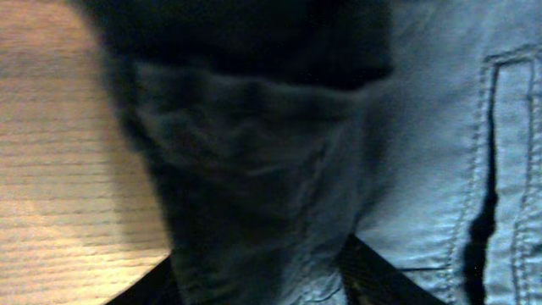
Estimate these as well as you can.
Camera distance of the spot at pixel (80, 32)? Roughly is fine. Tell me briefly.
About 3 in from the camera.

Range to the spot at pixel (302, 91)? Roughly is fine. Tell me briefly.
Around 3 in.

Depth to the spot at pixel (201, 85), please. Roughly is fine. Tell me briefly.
Around 3 in.

